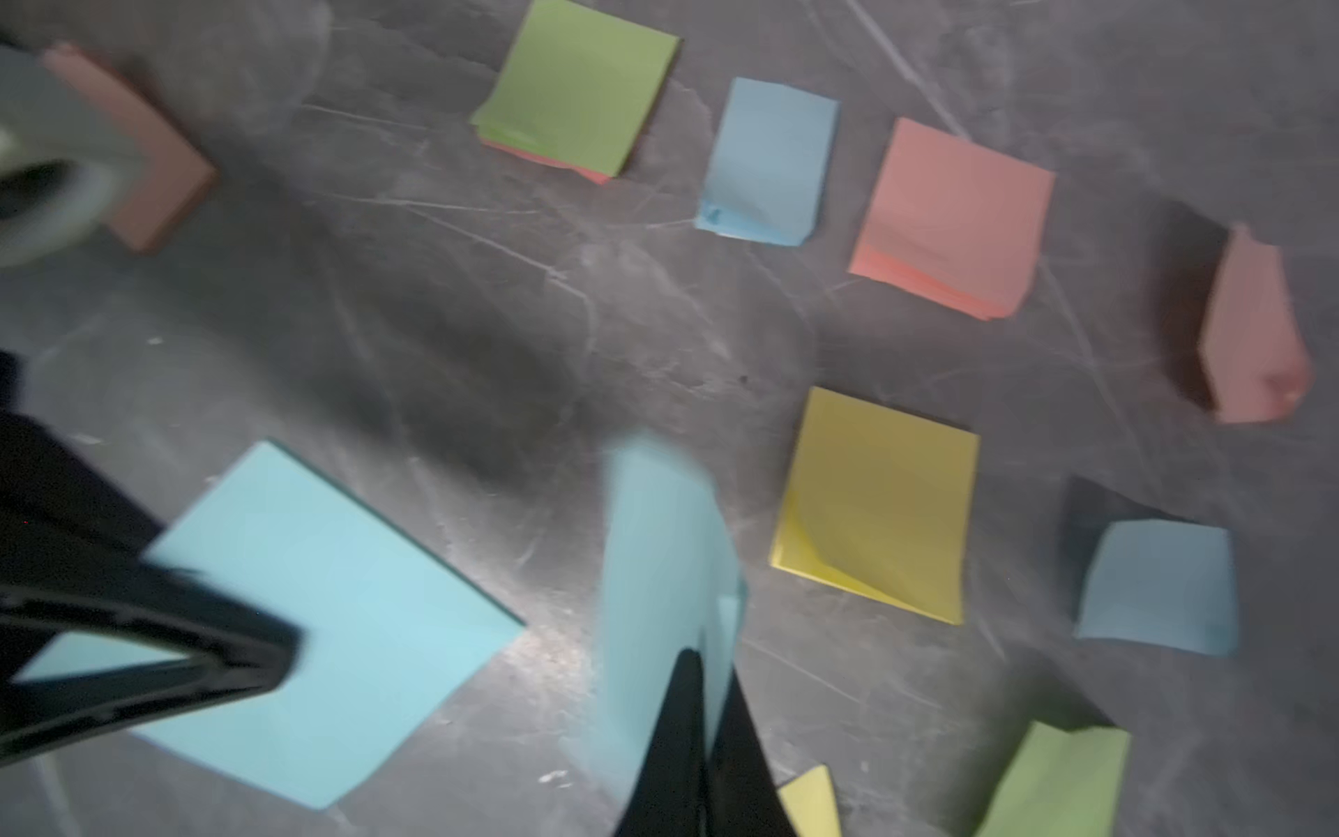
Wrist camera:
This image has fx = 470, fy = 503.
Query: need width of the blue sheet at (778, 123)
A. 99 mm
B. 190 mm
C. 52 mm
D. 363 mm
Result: C
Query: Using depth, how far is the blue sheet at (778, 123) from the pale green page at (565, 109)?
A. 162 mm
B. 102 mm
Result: B
